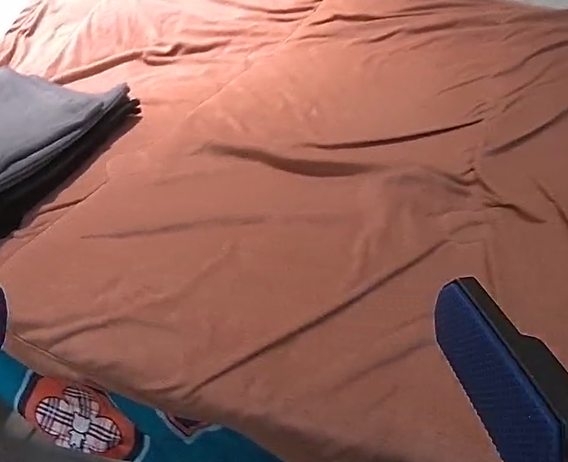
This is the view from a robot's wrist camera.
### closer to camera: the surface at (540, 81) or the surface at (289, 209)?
The surface at (289, 209)

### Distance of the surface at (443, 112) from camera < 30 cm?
No

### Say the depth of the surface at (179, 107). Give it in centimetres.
Approx. 65.9 cm

